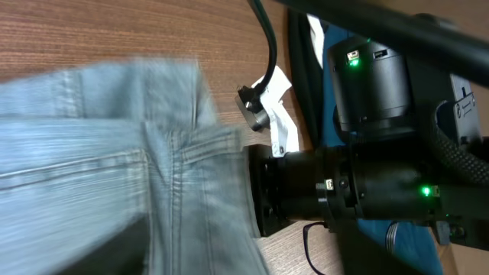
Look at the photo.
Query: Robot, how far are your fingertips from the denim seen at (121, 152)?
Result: 175 millimetres.
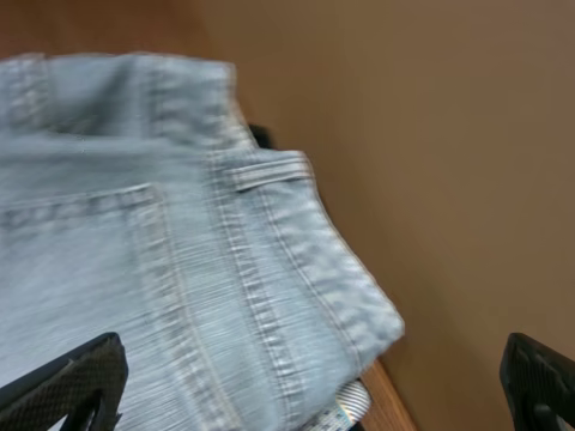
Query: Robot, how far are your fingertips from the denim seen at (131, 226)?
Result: 131 millimetres.
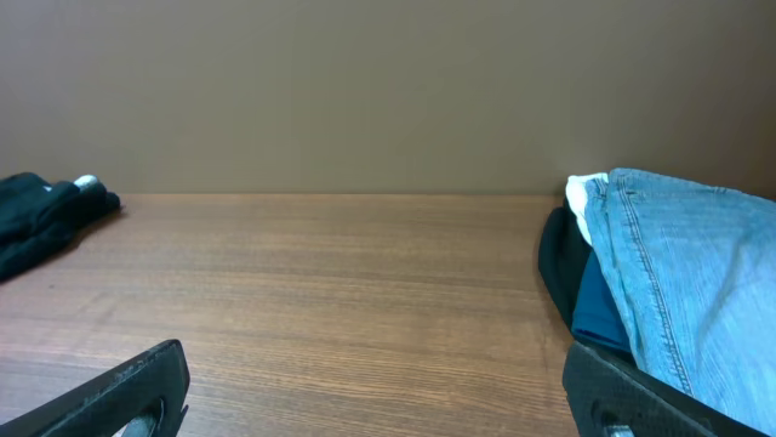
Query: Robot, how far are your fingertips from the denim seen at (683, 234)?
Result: 430 millimetres.
